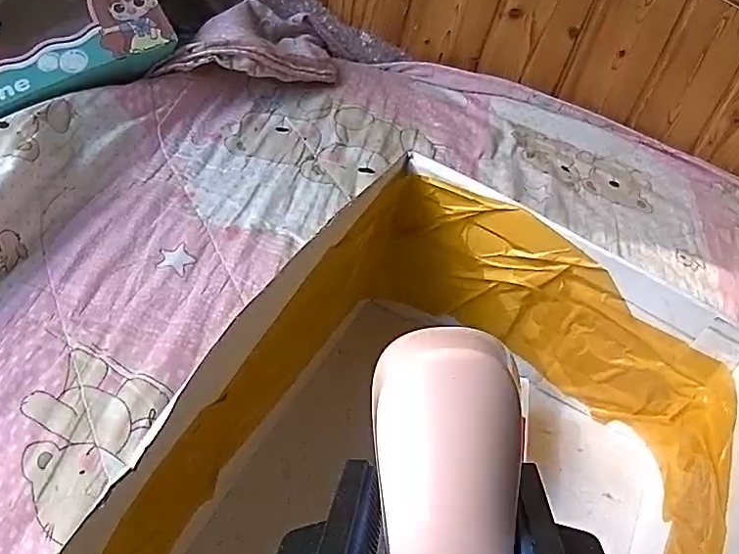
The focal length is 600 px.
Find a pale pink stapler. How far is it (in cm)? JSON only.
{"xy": [447, 386], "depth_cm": 9.3}
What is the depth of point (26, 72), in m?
0.359
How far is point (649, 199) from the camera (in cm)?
59.9
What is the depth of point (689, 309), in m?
0.307
